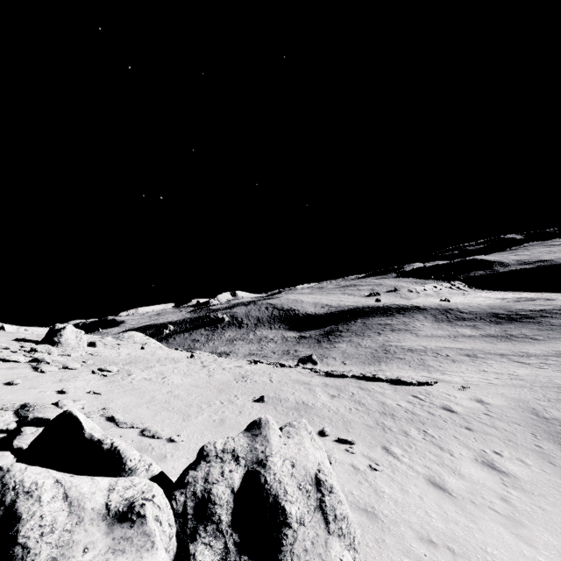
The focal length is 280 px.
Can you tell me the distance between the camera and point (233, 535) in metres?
4.48

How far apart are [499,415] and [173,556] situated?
17.7 m

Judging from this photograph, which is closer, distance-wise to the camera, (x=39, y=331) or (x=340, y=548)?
(x=340, y=548)

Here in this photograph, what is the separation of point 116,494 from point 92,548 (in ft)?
1.90

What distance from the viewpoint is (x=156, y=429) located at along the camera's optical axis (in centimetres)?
1034

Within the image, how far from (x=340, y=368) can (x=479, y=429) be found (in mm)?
26991

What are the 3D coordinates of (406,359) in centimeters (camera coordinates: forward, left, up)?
(3988, -1788, -1128)

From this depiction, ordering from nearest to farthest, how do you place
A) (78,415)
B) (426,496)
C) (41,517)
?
1. (41,517)
2. (78,415)
3. (426,496)

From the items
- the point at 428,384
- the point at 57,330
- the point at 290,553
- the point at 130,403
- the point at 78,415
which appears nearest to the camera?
the point at 290,553

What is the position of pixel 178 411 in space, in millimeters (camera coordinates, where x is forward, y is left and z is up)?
(12938, 4710, -6044)

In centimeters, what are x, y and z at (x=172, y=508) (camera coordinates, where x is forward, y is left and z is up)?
(451, 174, -367)

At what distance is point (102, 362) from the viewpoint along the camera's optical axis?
71.7 feet

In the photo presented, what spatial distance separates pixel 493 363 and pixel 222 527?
3986 centimetres

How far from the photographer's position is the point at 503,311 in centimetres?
6662

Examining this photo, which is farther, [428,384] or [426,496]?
[428,384]

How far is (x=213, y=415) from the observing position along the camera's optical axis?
1294 cm

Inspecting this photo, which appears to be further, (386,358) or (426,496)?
(386,358)

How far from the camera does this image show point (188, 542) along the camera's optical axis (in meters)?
4.28

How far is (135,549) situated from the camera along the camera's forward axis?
3592 millimetres

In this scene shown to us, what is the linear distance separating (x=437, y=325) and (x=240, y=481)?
70925 millimetres

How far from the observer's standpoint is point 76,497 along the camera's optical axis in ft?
12.3

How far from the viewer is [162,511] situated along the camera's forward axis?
421 cm

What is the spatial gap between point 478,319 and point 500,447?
210ft
